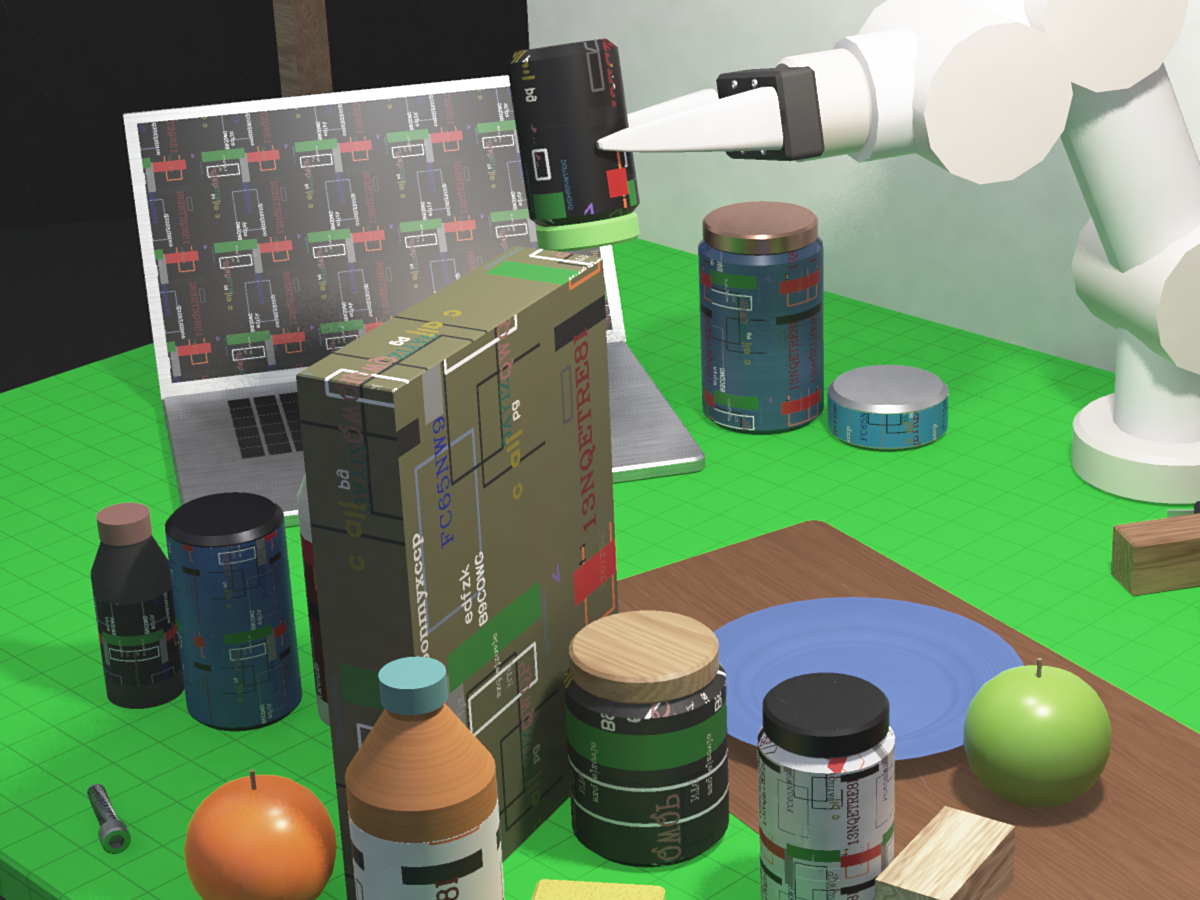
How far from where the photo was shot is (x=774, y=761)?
3.734ft

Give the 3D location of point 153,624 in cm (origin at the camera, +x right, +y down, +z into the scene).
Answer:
(-25.4, 9.9, 138.4)

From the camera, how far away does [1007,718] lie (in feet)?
4.046

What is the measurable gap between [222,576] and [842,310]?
76.9 centimetres

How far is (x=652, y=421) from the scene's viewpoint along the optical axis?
68.20 inches

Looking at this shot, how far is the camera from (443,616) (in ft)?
3.754

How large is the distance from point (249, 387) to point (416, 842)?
31.61 inches

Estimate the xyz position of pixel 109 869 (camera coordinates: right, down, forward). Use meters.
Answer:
(-0.252, 0.215, 1.247)

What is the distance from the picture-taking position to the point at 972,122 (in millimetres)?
1435

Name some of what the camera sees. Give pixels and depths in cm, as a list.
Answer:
- bottle (135,610): 137.7 cm

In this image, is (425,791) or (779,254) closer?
(425,791)

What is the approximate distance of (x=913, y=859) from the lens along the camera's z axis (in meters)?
1.166

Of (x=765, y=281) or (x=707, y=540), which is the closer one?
(x=707, y=540)

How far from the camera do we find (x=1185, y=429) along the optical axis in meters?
1.597

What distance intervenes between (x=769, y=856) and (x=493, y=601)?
0.181 metres

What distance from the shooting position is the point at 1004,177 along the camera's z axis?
1456 mm

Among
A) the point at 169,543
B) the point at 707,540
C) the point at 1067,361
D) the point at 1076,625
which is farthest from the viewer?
the point at 1067,361

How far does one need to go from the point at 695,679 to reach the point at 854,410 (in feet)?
1.742
